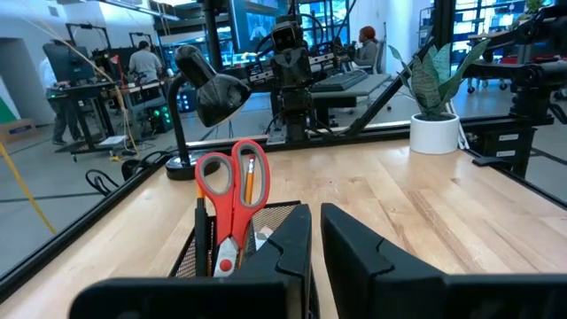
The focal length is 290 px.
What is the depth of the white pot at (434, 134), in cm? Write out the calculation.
Actual size: about 9.9 cm
Edge pixels: (410, 133), (458, 133)
Apparent size = 458 - 410 = 48 px
Depth = focal length * actual size / apparent size = 290 * 9.9 / 48 = 59.8 cm
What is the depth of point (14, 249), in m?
2.00
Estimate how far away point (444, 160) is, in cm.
58.3
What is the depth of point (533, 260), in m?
0.31
